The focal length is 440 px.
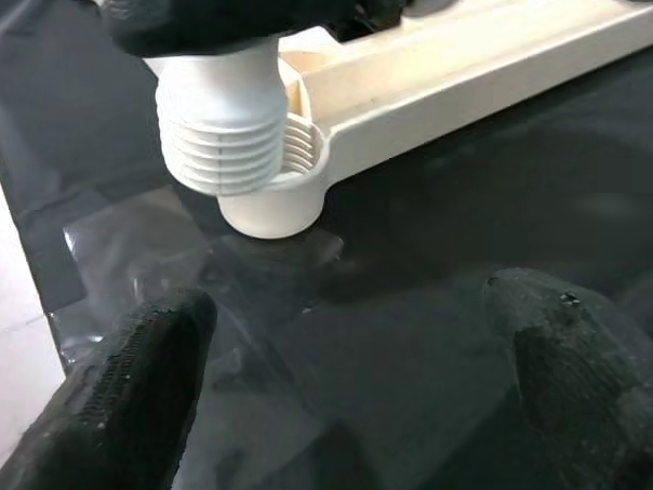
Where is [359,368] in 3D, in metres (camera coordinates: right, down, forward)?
(0.013, 0.049, 0.170)

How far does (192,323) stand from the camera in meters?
0.085

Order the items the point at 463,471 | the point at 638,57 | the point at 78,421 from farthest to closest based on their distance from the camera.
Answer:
the point at 638,57 > the point at 463,471 > the point at 78,421

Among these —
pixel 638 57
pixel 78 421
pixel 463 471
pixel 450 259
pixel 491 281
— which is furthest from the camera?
pixel 638 57

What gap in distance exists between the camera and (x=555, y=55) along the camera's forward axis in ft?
0.816

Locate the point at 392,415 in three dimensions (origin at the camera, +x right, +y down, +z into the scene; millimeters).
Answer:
(24, 63, 160)

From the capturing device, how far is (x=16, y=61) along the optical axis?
0.267 meters

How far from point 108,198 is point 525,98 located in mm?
252

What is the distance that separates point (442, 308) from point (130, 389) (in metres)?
0.148

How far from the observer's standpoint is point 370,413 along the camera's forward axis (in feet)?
0.523

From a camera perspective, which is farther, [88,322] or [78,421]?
[88,322]

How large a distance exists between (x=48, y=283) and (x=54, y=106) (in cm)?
12.2

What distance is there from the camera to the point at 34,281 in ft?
0.593

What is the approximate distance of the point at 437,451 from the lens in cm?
15.3

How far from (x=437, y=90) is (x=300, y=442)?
169 mm

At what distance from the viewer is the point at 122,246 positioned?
19.5 cm

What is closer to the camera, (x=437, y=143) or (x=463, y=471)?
(x=463, y=471)

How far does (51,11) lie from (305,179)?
0.868 feet

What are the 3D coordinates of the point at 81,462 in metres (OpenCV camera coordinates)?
(-0.032, 0.028, 0.056)

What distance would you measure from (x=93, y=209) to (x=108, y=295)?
5.0 centimetres

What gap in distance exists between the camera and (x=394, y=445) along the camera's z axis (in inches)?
6.03

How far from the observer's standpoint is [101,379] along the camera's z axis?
0.064 meters

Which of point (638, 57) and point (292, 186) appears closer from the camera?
point (292, 186)
